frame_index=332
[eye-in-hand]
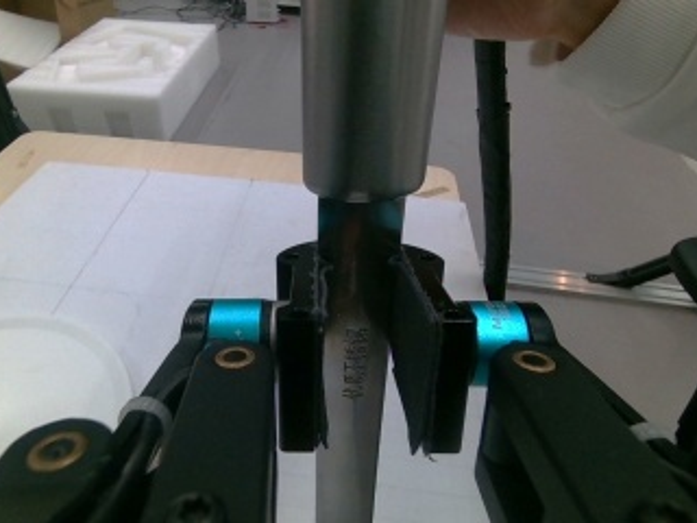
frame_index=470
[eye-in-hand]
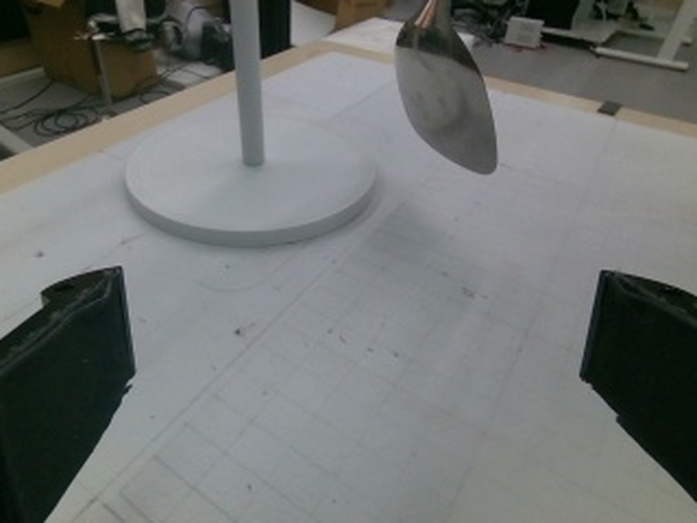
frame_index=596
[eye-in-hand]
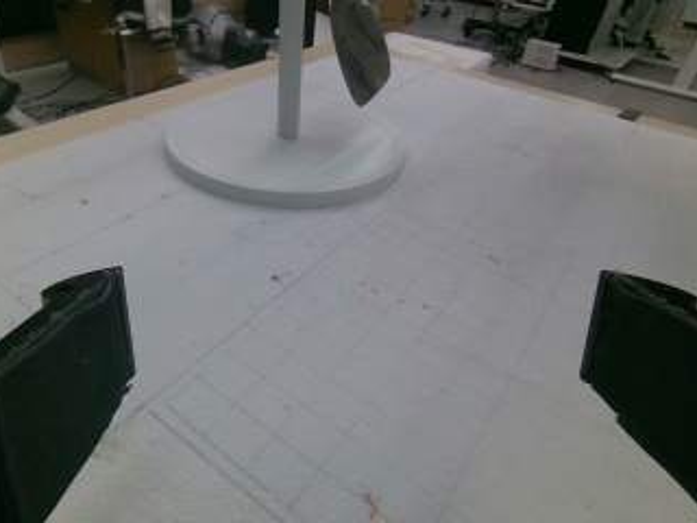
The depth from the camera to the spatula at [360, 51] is 0.37 metres.
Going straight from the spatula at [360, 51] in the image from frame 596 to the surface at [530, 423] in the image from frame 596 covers 0.29 metres.
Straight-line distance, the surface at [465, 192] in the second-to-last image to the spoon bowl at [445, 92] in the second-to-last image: 0.15 metres.
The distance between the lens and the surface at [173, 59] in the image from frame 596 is 2.11 metres.
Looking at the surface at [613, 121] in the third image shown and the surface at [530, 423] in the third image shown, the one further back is the surface at [613, 121] in the third image shown.
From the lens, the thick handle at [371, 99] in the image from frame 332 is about 0.08 metres away.
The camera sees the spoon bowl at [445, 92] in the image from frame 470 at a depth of 0.27 metres.
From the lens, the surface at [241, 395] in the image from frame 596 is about 0.22 metres away.
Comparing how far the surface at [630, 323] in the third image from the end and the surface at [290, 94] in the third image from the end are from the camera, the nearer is the surface at [630, 323] in the third image from the end.
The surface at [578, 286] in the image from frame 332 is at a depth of 1.41 metres.
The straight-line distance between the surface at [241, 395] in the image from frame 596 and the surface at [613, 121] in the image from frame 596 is 0.56 metres.
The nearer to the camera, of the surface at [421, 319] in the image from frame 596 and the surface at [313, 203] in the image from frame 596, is the surface at [421, 319] in the image from frame 596.
